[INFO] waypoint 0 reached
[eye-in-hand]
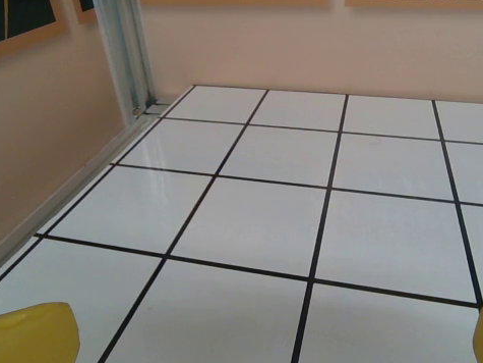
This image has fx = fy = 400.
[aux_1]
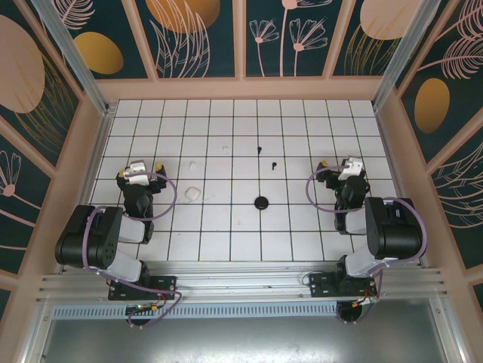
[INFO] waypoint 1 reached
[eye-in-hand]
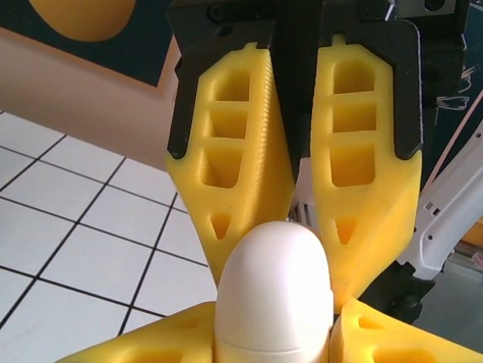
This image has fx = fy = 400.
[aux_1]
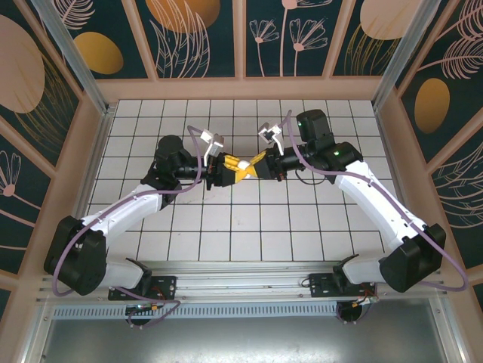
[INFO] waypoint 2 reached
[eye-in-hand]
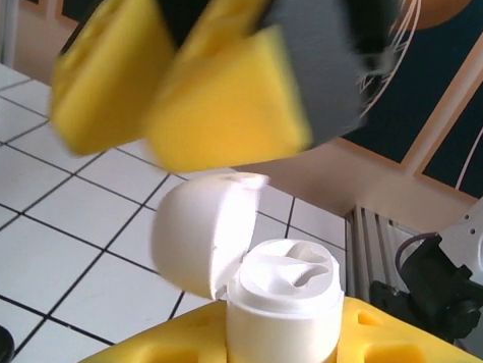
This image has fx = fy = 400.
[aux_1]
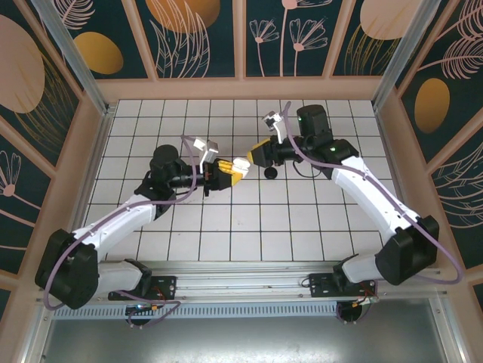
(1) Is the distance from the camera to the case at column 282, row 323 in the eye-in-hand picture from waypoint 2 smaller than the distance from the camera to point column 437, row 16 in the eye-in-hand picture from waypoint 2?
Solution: yes
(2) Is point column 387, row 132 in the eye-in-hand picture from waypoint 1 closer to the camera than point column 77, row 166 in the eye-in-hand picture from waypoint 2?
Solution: yes
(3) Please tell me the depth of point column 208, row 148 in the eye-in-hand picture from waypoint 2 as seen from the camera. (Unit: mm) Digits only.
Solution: 99
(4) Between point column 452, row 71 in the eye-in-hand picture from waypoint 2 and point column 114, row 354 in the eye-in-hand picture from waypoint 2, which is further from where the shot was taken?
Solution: point column 452, row 71 in the eye-in-hand picture from waypoint 2
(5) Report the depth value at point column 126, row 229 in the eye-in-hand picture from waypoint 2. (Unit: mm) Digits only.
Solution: 499
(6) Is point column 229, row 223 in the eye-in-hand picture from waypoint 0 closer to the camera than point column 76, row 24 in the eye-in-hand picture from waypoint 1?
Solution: yes
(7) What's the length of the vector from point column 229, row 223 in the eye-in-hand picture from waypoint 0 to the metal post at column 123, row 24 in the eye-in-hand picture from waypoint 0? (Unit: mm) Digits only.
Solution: 325
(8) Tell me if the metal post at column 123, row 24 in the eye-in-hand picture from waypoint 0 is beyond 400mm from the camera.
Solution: yes
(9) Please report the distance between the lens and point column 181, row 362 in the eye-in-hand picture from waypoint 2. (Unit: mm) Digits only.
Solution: 71
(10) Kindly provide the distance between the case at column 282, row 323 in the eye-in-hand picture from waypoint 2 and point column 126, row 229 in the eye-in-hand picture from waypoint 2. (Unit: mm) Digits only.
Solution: 461
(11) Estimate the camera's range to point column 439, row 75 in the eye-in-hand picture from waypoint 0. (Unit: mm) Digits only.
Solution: 445
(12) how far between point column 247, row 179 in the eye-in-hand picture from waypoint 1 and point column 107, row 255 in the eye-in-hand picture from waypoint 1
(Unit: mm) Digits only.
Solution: 433
